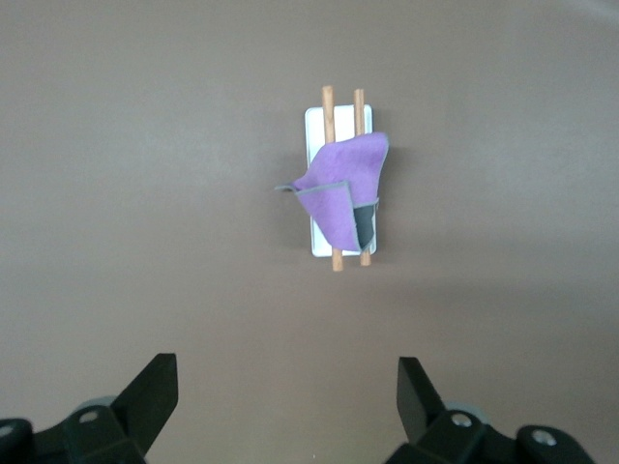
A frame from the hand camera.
how far is the surface at x=23, y=200 from the surface at x=310, y=368 in real life
[A] 110.0 centimeters
[B] 57.8 centimeters
[B]
Tell me the distance from the camera to the surface at x=345, y=392.
[A] 66.0 centimeters
[B] 114.3 centimeters
[A]
How far is the surface at x=310, y=368 from where the picture was taken?
[A] 102.4 centimeters
[B] 65.8 centimeters
[C] 42.3 centimeters
[B]
